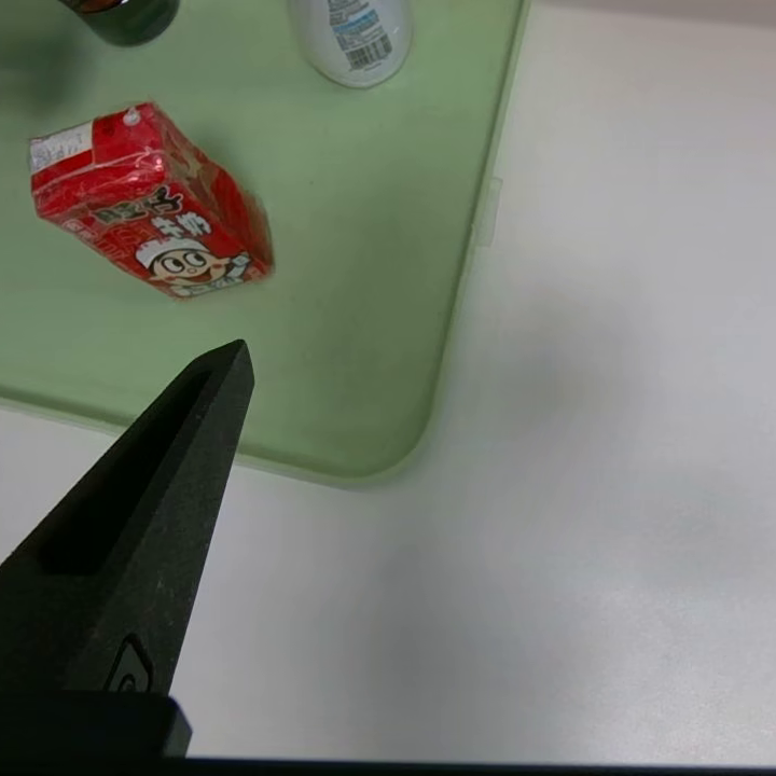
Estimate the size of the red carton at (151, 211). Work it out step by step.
Actual size ~ 8.6 cm
Opposite edges: (65, 129), (229, 285)
Size in pixels = sqrt((229 - 65)**2 + (285 - 129)**2) = 226 px
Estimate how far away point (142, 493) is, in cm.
8.5
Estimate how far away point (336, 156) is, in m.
0.311
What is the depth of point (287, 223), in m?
0.309
